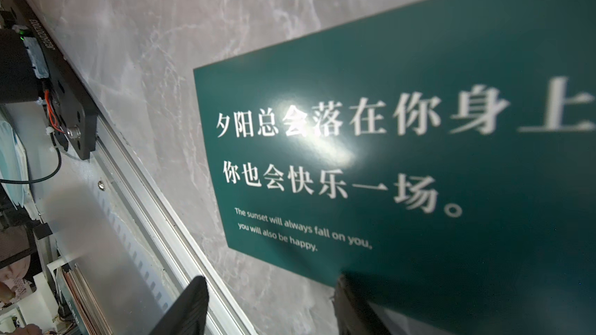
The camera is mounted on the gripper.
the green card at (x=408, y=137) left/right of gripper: right
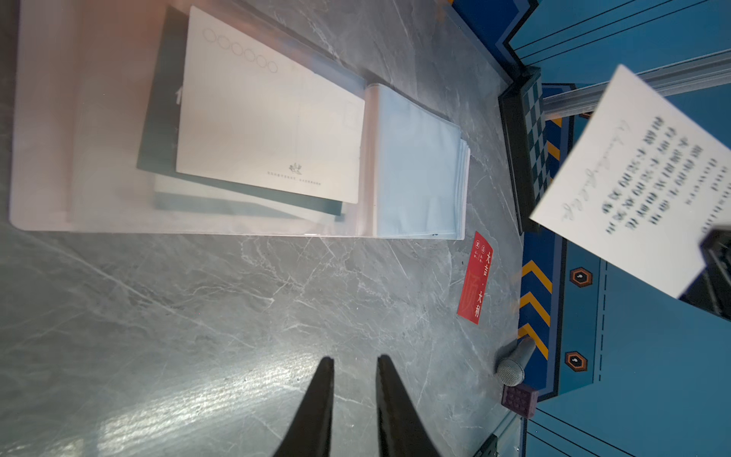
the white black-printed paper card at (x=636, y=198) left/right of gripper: right
